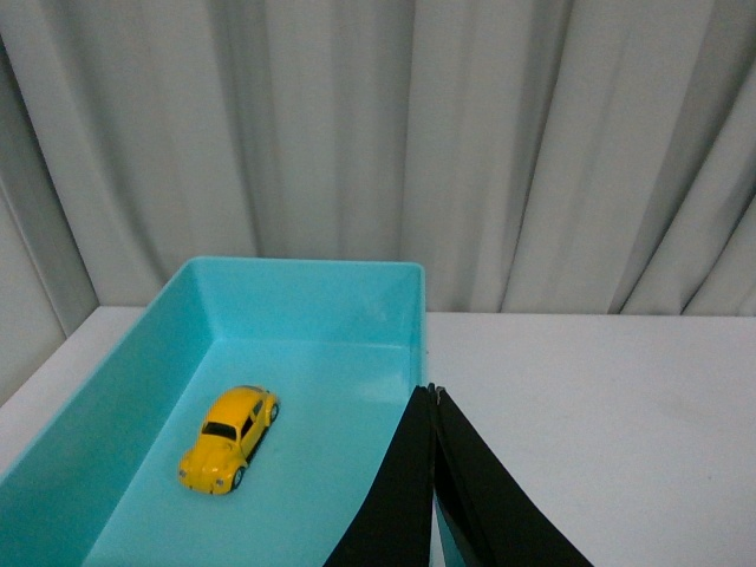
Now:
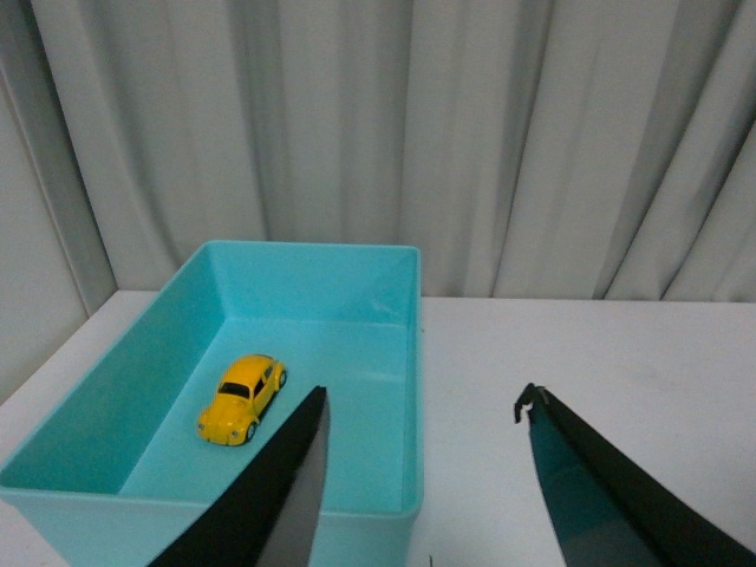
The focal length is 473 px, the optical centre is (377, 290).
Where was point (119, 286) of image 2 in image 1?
[101, 302]
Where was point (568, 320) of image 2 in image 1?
[584, 338]
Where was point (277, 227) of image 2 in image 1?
[268, 238]
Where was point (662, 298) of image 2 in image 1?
[683, 312]
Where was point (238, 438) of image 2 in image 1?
[223, 487]
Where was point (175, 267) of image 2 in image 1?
[160, 282]
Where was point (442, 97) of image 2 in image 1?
[448, 98]
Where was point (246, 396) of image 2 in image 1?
[232, 437]
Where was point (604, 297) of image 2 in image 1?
[620, 311]
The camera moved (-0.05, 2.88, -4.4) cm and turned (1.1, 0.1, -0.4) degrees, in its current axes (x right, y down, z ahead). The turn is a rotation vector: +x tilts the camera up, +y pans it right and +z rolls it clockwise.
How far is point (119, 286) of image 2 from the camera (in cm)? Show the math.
Same point in image 1: (101, 302)
Lens distortion: small
With the camera's turn undone = (101, 302) rotated by (-1.1, -0.1, 0.4) degrees = (100, 309)
Shift in y = 309 - 286 = 23 px
Pixels from centre = 309 - 290 = 19 px
Depth = (focal length * move down - pixels from centre * move ahead) / shift = (473 * 2.88 - 19 * (-4.4)) / 23 = (1362.24 - (-83.6)) / 23 = 1445.84 / 23 = 62.9 cm
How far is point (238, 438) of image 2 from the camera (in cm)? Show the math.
Same point in image 1: (223, 487)
Lens distortion: small
With the camera's turn undone = (223, 487) rotated by (-1.1, -0.1, 0.4) degrees = (219, 497)
Shift in y = 497 - 438 = 59 px
Pixels from centre = 497 - 290 = 207 px
Depth = (focal length * move down - pixels from centre * move ahead) / shift = (473 * 2.88 - 207 * (-4.4)) / 59 = (1362.24 - (-910.8)) / 59 = 2273.04 / 59 = 38.5 cm
